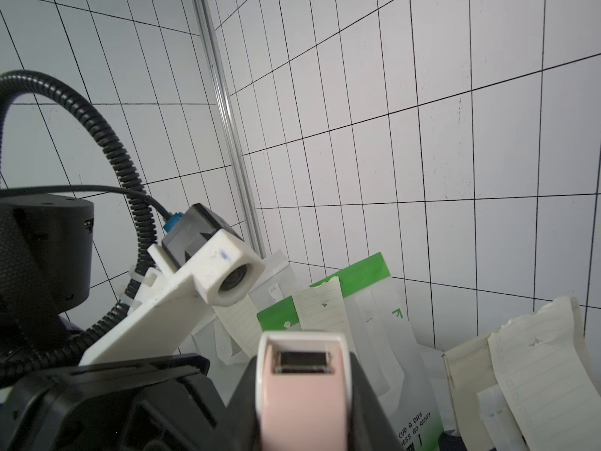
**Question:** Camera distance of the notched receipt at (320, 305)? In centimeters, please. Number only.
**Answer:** 32.9

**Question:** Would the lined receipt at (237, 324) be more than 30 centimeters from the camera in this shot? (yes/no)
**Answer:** Yes.

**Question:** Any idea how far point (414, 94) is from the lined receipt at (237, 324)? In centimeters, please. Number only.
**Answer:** 48.2

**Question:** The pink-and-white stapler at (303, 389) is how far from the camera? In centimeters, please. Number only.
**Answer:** 7.2

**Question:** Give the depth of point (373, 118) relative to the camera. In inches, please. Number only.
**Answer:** 19.4

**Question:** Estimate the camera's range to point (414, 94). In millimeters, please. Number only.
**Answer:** 435

